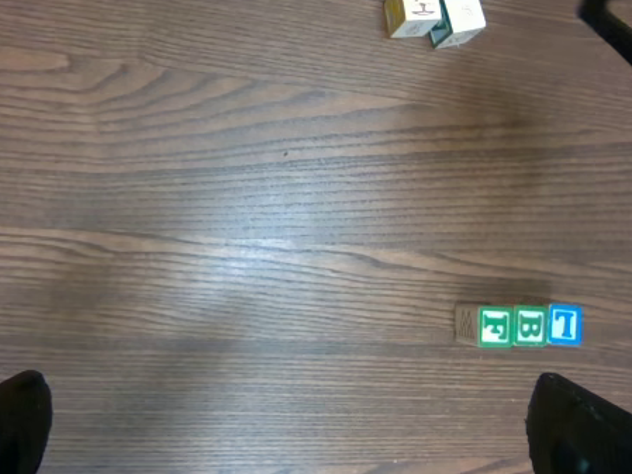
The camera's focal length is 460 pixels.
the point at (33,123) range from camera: 29.4 cm
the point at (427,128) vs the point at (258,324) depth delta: 5.0 cm
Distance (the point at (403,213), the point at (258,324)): 14.3 cm
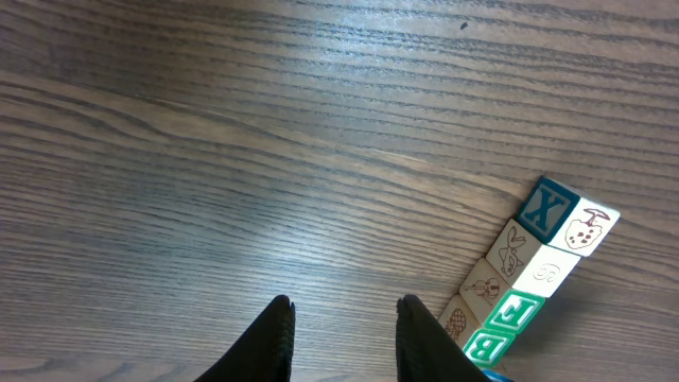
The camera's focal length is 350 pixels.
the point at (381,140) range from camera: 17.2 cm
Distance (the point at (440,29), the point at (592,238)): 13.6 cm
